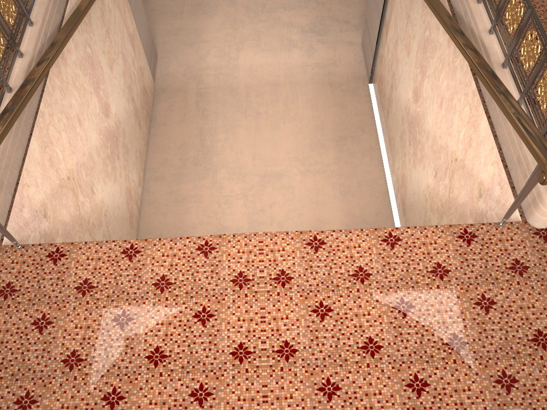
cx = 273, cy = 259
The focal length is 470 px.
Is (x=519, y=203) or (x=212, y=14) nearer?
(x=519, y=203)

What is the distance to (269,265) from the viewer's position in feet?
11.4

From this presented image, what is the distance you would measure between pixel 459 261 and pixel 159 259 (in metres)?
2.20

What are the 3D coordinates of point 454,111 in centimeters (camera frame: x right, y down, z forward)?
(184, -150, 478)

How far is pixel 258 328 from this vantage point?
127 inches

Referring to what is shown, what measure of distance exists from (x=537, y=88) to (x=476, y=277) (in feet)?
6.83

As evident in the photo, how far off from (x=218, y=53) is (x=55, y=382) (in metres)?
7.60

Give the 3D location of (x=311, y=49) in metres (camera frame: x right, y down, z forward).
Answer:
(0.72, -3.99, 8.99)

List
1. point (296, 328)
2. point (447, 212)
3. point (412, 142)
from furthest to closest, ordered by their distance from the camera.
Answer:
point (412, 142), point (447, 212), point (296, 328)

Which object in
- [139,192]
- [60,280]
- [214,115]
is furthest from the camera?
[214,115]

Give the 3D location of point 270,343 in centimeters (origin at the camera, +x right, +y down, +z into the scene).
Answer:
(-2, 57, 318)

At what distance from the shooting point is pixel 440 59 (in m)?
5.11

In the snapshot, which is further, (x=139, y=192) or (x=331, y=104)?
(x=331, y=104)

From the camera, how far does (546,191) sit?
3393 mm

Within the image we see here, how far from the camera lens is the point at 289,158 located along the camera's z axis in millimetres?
7754

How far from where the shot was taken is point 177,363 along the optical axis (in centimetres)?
313

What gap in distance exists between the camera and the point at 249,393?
3.03m

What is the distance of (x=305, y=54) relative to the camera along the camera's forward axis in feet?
29.3

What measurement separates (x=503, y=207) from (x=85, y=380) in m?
3.43

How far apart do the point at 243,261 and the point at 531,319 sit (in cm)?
204

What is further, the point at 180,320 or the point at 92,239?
the point at 92,239

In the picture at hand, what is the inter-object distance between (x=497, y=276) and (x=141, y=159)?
5.87 m

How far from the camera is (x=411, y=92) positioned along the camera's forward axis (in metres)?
6.24
